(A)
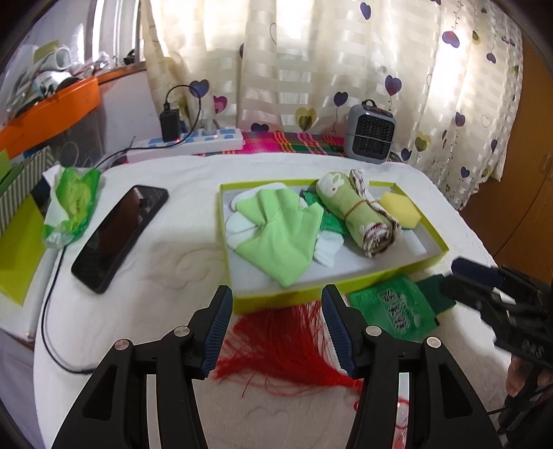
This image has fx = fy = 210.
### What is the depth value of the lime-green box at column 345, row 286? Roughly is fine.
Roughly 18 cm.

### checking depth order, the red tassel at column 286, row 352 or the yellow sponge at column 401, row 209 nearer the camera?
The red tassel.

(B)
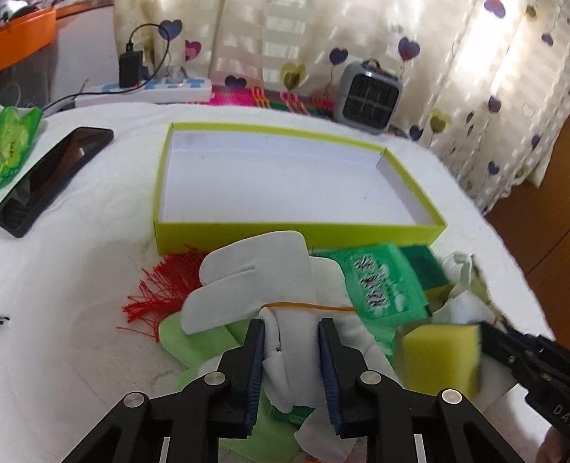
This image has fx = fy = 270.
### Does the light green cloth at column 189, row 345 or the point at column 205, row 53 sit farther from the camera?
The point at column 205, row 53.

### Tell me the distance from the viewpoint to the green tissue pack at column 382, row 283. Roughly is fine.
Roughly 19 cm.

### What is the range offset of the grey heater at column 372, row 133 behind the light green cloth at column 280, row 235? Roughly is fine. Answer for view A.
Roughly 20 cm.

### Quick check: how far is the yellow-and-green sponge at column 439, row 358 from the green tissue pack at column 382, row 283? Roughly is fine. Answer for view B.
Roughly 7 cm.

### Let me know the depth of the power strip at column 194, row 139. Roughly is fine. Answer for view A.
Roughly 39 cm.

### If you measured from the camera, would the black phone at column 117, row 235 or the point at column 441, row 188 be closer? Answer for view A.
The black phone at column 117, row 235.

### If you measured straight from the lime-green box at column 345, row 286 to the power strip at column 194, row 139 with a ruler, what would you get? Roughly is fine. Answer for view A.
Roughly 40 cm.

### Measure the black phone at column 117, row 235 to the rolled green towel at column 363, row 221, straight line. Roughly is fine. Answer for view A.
Roughly 28 cm.

